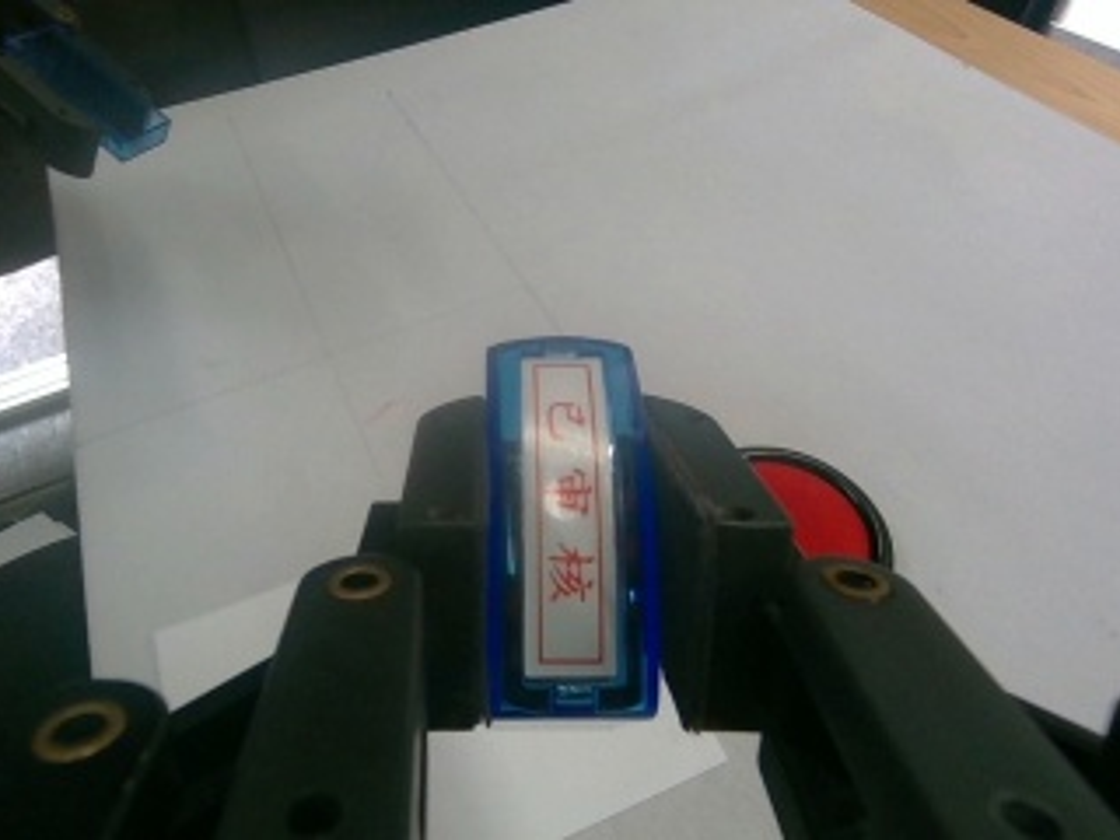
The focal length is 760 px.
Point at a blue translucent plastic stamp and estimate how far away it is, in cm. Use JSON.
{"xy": [572, 586], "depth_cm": 8.7}
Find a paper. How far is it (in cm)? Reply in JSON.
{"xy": [526, 782], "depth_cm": 21.0}
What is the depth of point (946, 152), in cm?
37.3
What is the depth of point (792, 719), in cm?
7.2
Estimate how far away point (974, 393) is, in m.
0.281
